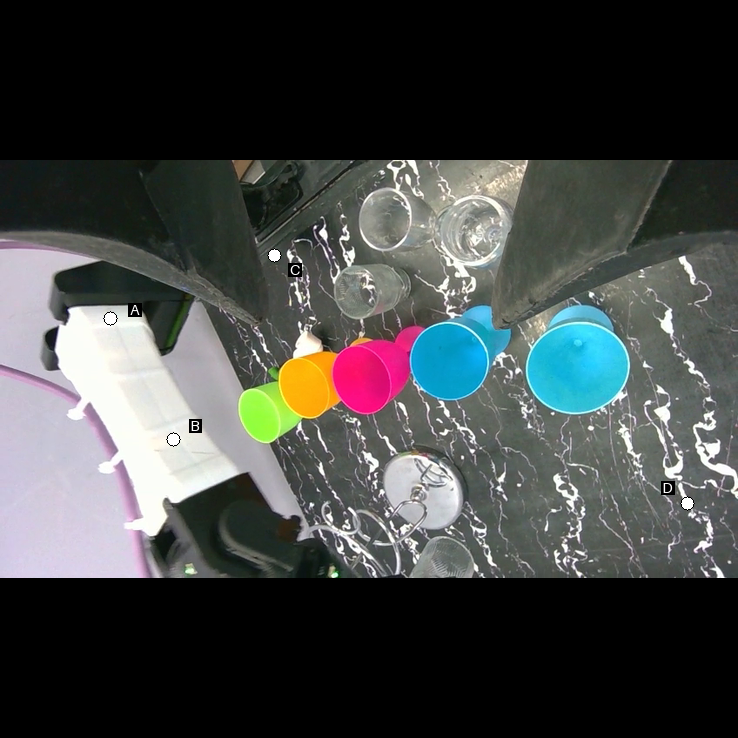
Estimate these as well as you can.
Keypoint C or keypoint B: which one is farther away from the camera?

keypoint C

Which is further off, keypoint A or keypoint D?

keypoint D

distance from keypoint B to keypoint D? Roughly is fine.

574 millimeters

